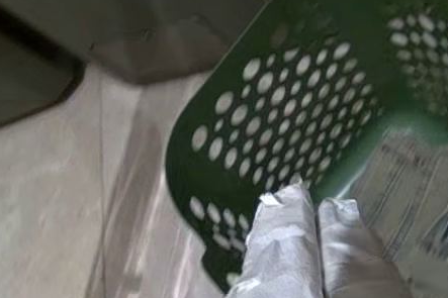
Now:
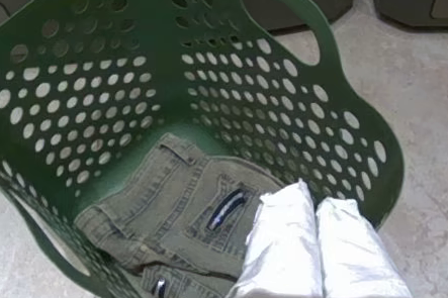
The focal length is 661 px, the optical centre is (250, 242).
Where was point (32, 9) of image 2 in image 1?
[233, 59]
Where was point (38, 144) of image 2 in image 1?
[256, 175]
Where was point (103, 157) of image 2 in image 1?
[323, 163]
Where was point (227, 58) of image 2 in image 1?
out of view
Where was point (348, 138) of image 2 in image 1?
out of view
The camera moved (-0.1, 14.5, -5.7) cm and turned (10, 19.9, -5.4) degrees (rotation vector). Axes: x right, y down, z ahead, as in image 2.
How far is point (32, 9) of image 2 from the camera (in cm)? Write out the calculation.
In image 1: (233, 59)
Lens distortion: small
Corrected for the turn = (233, 59) rotated by (-10, -19.9, 5.4) degrees = (9, 160)
Parallax in y = 160 - 9 = 151 px
Pixels from centre = 160 - 242 = -82 px
Depth = (focal length × move down - pixels from centre × move ahead) / parallax = (661 × 14.5 - (-82) × (-5.7)) / 151 = (9584.5 - 467.4) / 151 = 9117.1 / 151 = 60.4 cm
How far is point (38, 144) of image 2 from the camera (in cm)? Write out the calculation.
In image 1: (256, 175)
Lens distortion: small
Corrected for the turn = (256, 175) rotated by (-10, -19.9, 5.4) degrees = (19, 281)
Parallax in y = 281 - 144 = 137 px
Pixels from centre = 281 - 242 = 39 px
Depth = (focal length × move down - pixels from centre × move ahead) / parallax = (661 × 14.5 - 39 × (-5.7)) / 137 = (9584.5 - (-222.3)) / 137 = 9806.8 / 137 = 71.6 cm
